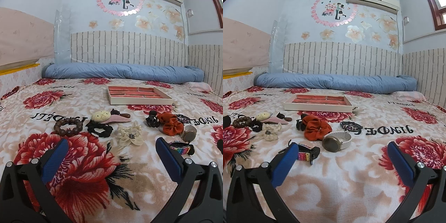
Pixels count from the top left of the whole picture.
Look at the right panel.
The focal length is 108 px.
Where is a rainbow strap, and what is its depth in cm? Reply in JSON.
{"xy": [305, 156], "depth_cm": 18.9}
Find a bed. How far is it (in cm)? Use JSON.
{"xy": [359, 167], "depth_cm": 19.5}
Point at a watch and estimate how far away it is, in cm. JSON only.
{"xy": [335, 140], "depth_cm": 24.0}
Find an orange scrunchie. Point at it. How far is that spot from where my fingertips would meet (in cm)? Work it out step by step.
Where the fingertips would meet: pixel (343, 140), depth ≈ 12.9 cm
Orange scrunchie: pixel (315, 129), depth ≈ 28.2 cm
Forward = object depth − fingertip depth = 28.2 − 12.9 = 15.3 cm
Right of the fingertips ≈ -7.3 cm
Down from the fingertips ≈ 1.3 cm
Total distance = √(forward² + right² + down²) = √(15.3² + (-7.3)² + 1.3²) = 17.0 cm
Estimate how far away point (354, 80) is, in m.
1.106
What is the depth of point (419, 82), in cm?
105.3
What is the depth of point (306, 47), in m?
1.296
